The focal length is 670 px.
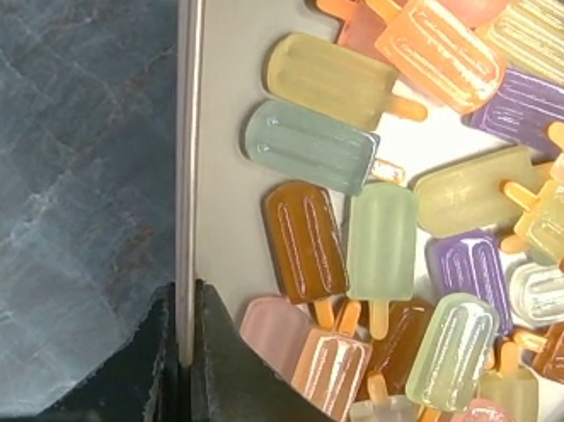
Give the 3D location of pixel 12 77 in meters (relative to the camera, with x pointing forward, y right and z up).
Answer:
(0.155, -0.065, 0.032)

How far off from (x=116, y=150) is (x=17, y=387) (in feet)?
0.239

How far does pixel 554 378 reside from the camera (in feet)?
0.567

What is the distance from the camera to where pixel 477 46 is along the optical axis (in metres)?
0.148

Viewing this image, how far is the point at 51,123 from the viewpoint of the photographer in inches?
6.25

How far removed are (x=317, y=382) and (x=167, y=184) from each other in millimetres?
60

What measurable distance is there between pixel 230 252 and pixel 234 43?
4.7 cm

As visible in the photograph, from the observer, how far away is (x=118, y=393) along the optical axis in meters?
0.086

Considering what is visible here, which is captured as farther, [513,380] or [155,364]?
[513,380]

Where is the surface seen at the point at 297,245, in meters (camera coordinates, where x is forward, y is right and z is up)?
(0.155, 0.003, -0.008)

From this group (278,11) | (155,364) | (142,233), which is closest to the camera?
(155,364)

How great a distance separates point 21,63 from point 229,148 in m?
0.055

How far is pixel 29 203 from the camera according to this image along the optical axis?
0.536ft

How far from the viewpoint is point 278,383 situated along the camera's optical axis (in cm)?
9.3

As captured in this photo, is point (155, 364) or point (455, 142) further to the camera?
point (455, 142)

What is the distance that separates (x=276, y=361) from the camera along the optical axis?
0.524 ft

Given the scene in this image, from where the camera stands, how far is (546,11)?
5.87 inches

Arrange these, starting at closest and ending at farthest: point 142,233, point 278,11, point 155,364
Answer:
point 155,364 < point 278,11 < point 142,233

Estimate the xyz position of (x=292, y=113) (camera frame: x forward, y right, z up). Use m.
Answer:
(0.149, 0.002, 0.022)

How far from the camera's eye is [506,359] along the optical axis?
0.169m

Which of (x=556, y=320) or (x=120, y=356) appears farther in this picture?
(x=556, y=320)

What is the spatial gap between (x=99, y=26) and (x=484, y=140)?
0.092 meters

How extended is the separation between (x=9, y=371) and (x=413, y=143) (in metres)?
0.121
